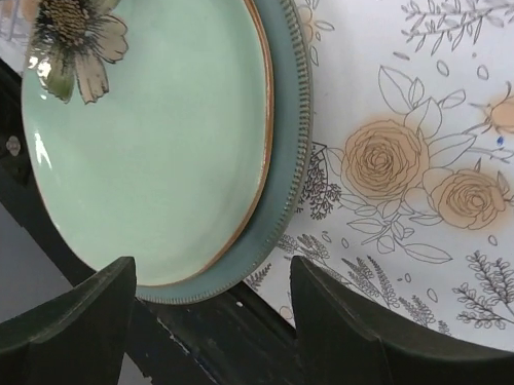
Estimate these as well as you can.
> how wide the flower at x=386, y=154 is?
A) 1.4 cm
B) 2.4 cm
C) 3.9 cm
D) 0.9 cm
C
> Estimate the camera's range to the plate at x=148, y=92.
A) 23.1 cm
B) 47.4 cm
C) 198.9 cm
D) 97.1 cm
A
